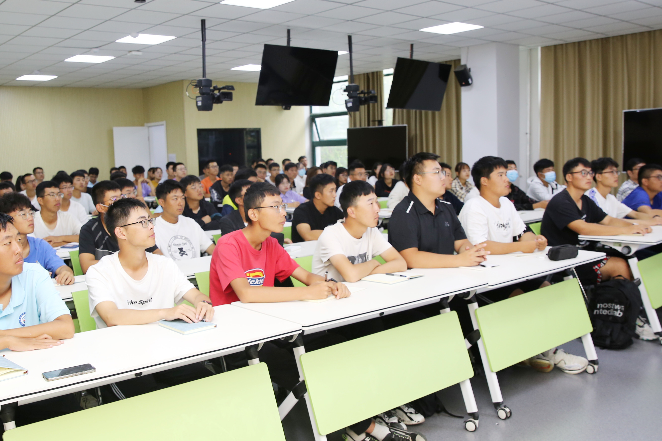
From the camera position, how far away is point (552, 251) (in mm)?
3767

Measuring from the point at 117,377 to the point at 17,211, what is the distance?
1.87 meters

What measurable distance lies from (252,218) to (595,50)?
331 inches

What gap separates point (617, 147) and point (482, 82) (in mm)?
2260

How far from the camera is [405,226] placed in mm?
3746

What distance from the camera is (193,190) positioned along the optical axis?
5357 millimetres

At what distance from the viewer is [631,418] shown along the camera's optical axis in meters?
3.28

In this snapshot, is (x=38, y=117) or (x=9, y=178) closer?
(x=9, y=178)

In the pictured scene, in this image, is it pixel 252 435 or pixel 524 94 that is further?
pixel 524 94

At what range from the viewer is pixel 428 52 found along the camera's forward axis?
1015cm

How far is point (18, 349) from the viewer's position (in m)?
2.11

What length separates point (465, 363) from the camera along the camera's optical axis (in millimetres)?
3175

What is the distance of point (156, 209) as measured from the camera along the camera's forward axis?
26.9 ft

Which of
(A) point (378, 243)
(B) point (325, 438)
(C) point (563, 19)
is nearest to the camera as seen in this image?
(B) point (325, 438)

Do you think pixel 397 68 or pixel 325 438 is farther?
pixel 397 68

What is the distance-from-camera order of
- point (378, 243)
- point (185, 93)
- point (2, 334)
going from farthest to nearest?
point (185, 93) → point (378, 243) → point (2, 334)

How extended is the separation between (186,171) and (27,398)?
902 cm

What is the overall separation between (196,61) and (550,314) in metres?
7.60

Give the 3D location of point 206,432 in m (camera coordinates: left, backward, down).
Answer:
(0.48, -2.26, 0.82)

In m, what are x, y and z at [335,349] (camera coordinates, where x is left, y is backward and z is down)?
(-0.02, -2.65, 0.57)

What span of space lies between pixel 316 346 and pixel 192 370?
67 centimetres

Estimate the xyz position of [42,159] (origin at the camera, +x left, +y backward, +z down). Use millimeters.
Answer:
(6020, -12000, -1276)

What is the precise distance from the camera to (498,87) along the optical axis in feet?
31.5
